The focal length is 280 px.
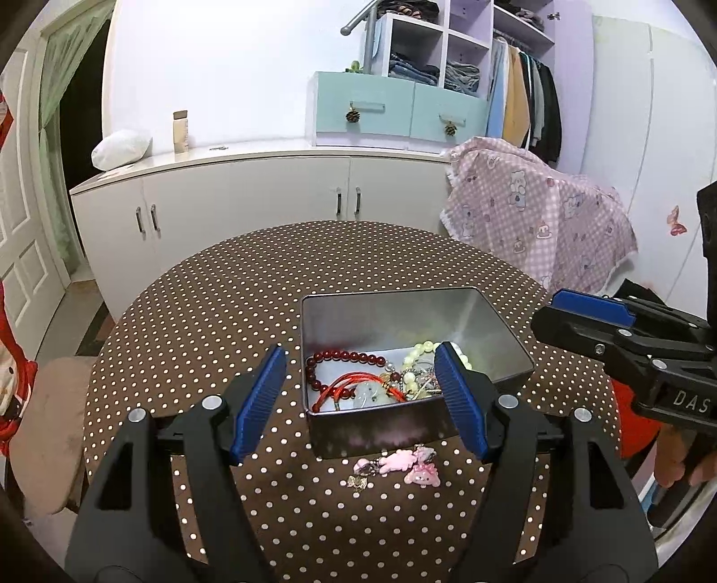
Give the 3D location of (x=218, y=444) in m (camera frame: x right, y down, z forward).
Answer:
(-0.037, 0.044, 0.056)

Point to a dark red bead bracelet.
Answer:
(345, 358)

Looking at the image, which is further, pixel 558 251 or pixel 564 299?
pixel 558 251

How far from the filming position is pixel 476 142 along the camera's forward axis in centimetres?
94.4

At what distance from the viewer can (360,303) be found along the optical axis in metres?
0.200

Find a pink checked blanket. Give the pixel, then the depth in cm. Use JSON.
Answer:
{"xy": [538, 215], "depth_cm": 68.9}

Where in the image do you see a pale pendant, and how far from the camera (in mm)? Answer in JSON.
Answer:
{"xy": [362, 389], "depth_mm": 187}

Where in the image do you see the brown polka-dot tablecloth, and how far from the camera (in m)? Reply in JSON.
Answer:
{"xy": [224, 314], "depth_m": 0.256}

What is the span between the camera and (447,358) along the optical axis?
102mm

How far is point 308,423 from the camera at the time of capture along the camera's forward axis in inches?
4.79

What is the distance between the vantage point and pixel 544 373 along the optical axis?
0.703 ft

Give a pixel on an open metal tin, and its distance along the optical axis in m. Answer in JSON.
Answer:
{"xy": [493, 323], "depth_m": 0.189}

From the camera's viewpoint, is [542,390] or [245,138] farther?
[245,138]

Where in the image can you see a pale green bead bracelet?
(419, 350)

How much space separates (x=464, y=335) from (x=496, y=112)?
1.150m

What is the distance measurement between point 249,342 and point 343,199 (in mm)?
798

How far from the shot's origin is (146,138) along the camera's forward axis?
2.982ft

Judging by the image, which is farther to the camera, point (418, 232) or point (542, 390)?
point (418, 232)

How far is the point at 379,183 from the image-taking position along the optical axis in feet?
3.142

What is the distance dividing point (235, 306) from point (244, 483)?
18.2 cm

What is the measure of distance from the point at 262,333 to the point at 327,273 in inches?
4.78

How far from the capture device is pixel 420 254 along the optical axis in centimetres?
39.6

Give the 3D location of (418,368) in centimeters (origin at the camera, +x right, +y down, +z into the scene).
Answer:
(4.8, 7.6, 21.8)
